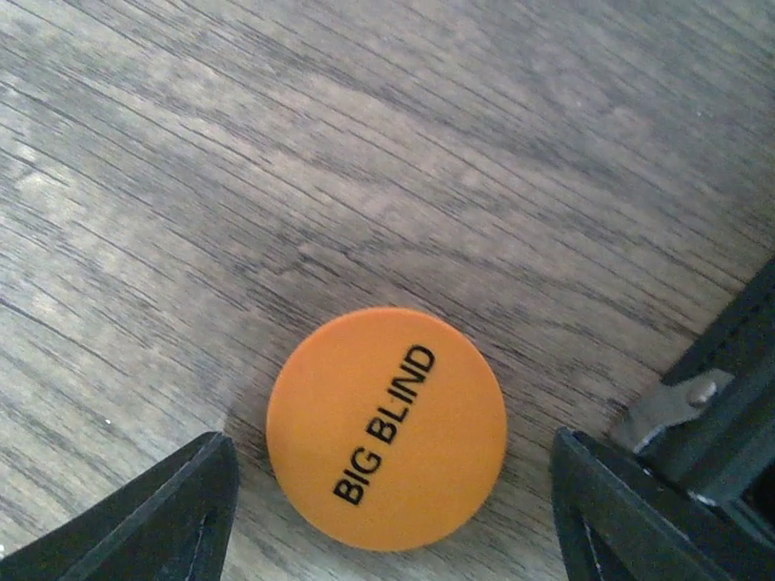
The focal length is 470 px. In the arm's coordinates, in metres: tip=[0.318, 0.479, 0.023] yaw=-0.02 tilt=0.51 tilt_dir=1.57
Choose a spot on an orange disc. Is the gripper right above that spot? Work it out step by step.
Orange disc: at (385, 416)
Spot straight below the gripper: (392, 460)
Offset right in the image ≈ -0.002 m
Offset up in the image ≈ 0.009 m
Image right, in the arm's axes = (cos(yaw), sin(yaw)) = (cos(-0.02), sin(-0.02)) = (1.000, -0.020)
Image up, in the arm's axes = (-sin(yaw), cos(yaw)) = (0.020, 1.000)
Move = offset right × image right + offset up × image up = -0.002 × (1.000, -0.020) + 0.009 × (0.020, 1.000) = (-0.002, 0.009) m
Target = tip + move = (0.318, 0.479) + (-0.002, 0.009) = (0.316, 0.488) m
Length of the move = √((-0.002)² + 0.009²) = 0.009 m
Lined up (within 0.02 m)? 0.009 < 0.02, so yes
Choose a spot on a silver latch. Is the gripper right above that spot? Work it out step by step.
Silver latch: at (666, 406)
Spot straight below the gripper: (392, 460)
Offset right in the image ≈ 0.050 m
Offset up in the image ≈ 0.012 m
Image right, in the arm's axes = (cos(yaw), sin(yaw)) = (cos(-0.02), sin(-0.02)) = (1.000, -0.020)
Image up, in the arm's axes = (-sin(yaw), cos(yaw)) = (0.020, 1.000)
Move = offset right × image right + offset up × image up = 0.050 × (1.000, -0.020) + 0.012 × (0.020, 1.000) = (0.050, 0.011) m
Target = tip + move = (0.318, 0.479) + (0.050, 0.011) = (0.368, 0.490) m
Length of the move = √(0.050² + 0.011²) = 0.051 m
Lined up (within 0.02 m)? 0.051 ≥ 0.02, so no
